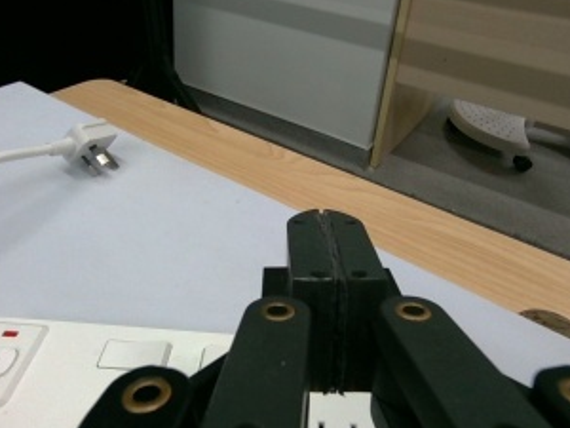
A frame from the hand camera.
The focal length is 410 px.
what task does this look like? Probably plugging in a power plug
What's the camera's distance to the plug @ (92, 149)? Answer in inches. Looks like 12.6 inches.
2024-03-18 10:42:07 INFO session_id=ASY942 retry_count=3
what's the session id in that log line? ASY942
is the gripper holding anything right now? No, the black jaws are closed with nothing visible between them.
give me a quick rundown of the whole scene A closed black gripper points over a wood-edged table with a pale white-blue covering. A white plug on a cable lies at the left, and a white panel with a switch and a red mark sits at the bottom left. Behind the table there's a grey floor, a light panel, a wooden furniture piece and part of a wheeled base.
